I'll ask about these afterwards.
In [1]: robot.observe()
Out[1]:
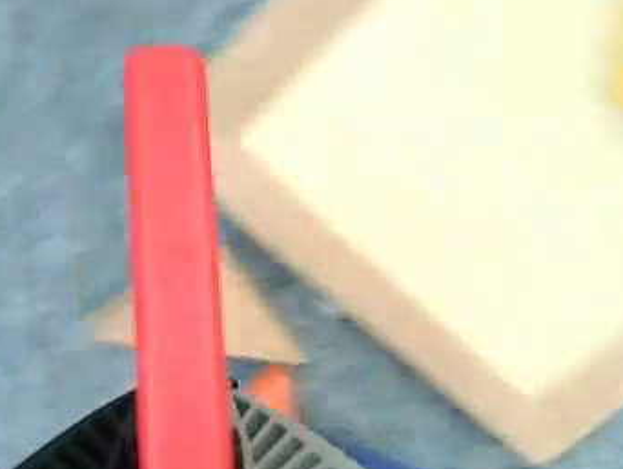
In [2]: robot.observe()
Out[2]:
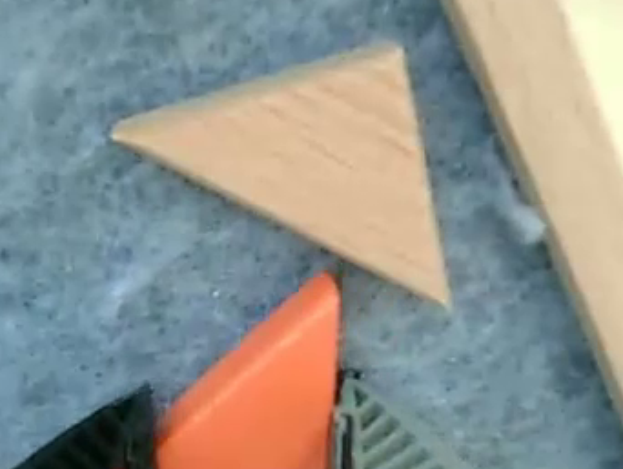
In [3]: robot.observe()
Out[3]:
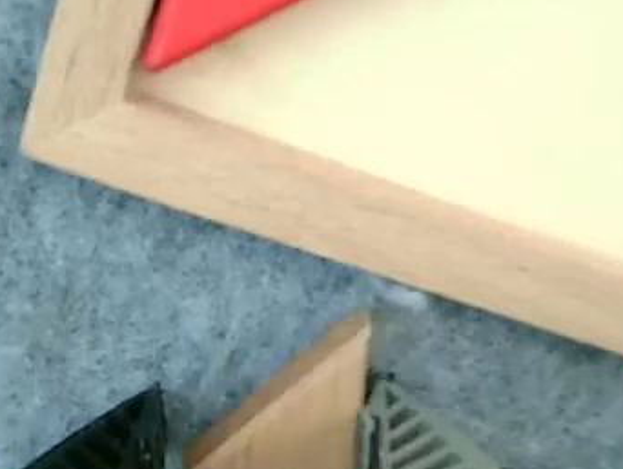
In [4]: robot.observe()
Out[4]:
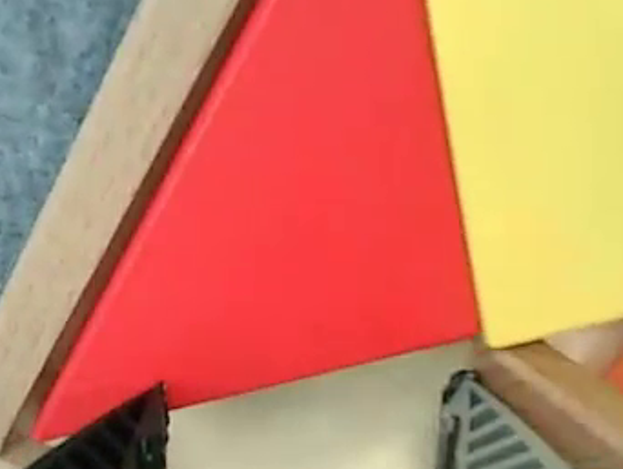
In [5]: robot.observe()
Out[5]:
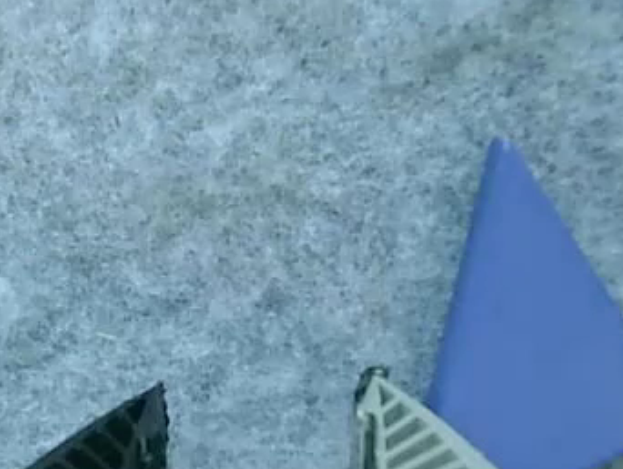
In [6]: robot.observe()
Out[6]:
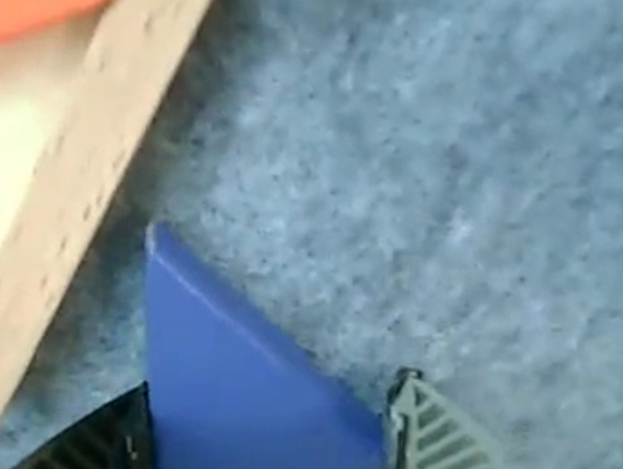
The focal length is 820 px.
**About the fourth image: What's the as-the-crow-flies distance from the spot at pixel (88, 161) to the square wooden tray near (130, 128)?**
0.7 cm

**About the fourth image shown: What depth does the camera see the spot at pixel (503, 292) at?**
11.3 cm

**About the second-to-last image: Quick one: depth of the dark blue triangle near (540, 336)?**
11.9 cm

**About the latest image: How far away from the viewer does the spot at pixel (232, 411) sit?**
11.0 cm

